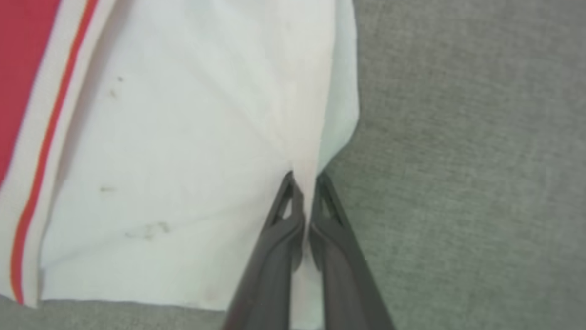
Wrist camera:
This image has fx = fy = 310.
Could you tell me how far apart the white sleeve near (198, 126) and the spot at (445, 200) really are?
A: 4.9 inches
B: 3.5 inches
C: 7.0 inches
B: 3.5 inches
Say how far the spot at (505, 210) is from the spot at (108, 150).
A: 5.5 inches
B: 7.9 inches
A: 5.5 inches
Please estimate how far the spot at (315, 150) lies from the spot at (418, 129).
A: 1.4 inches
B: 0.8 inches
A: 1.4 inches
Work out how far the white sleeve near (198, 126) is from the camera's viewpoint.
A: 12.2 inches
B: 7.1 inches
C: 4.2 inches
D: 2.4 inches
C: 4.2 inches
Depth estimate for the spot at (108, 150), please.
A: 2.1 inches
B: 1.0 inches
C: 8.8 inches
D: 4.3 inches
D: 4.3 inches
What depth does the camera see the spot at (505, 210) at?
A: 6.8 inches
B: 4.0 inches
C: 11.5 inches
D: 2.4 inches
B: 4.0 inches
